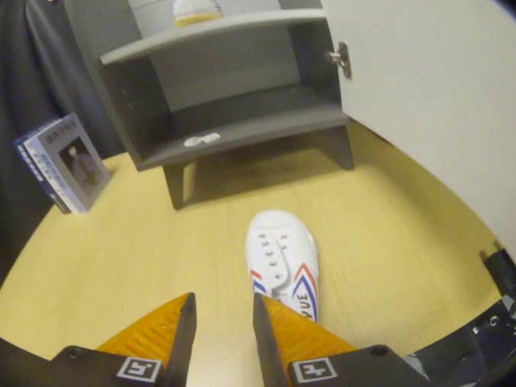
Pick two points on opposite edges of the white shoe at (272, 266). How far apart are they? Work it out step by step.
Actual size ≈ 7.6 cm
Edge pixels: (247, 266), (318, 266)
Apparent size = 318 − 247 = 71 px
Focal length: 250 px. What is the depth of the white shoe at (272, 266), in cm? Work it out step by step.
Depth = focal length × actual size / apparent size = 250 × 7.6 / 71 = 26.8 cm
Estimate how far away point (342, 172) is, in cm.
42.9
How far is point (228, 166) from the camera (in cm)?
54.1
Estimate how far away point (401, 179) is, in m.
0.371
